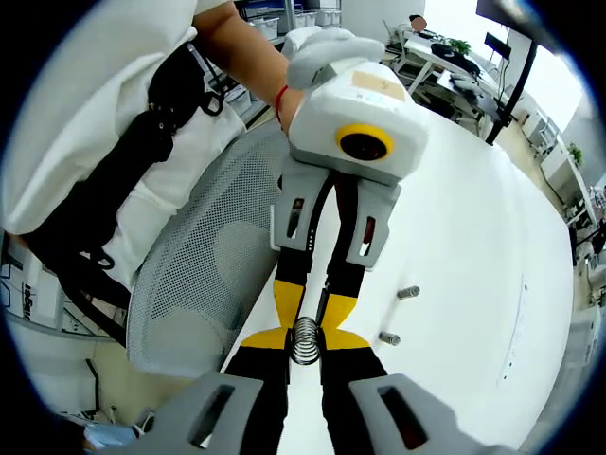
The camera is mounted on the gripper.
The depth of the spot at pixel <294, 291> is 13 cm.
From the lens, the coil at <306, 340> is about 10 cm away.
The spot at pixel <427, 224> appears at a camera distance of 34 cm.
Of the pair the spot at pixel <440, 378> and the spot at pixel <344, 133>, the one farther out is the spot at pixel <440, 378>.
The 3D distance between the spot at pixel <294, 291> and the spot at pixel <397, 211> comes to 30 cm.
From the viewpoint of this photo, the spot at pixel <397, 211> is 35 cm away.
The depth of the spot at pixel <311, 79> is 8 cm.
